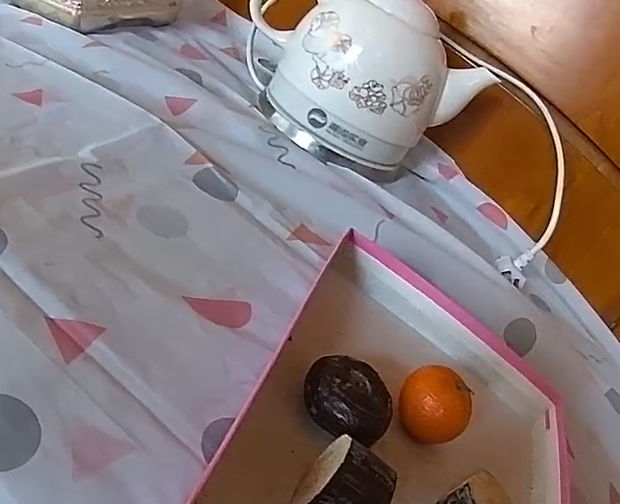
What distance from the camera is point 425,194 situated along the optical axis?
1.876 ft

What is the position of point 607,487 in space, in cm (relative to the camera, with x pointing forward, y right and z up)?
(39.3, 27.0, -17.4)

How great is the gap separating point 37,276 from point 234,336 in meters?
0.098

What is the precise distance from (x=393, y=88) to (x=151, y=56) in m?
0.226

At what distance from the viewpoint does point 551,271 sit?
1.868 feet

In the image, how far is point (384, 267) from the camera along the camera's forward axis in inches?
13.76

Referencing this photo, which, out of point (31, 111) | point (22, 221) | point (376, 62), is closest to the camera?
point (22, 221)

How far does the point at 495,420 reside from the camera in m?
0.334

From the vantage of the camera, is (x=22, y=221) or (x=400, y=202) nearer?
(x=22, y=221)

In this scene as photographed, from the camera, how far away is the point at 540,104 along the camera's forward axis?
51.5cm

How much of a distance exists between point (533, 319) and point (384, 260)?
0.563 feet

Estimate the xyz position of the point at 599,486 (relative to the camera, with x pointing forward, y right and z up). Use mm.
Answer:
(383, 254, -169)

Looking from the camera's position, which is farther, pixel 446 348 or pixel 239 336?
pixel 446 348

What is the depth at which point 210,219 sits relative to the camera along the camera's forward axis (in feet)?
1.089

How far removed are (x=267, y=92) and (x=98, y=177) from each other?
0.262m

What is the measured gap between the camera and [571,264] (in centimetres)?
58.5

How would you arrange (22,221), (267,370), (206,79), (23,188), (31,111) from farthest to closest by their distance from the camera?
1. (206,79)
2. (31,111)
3. (23,188)
4. (22,221)
5. (267,370)

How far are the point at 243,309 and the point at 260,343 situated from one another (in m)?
0.024

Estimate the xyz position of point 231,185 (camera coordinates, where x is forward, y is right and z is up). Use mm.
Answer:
(372, -52, 46)

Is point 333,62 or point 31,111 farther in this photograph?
point 333,62

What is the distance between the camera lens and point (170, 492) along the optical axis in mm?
181

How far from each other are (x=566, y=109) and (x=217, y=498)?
1.781ft

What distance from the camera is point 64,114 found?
352 mm
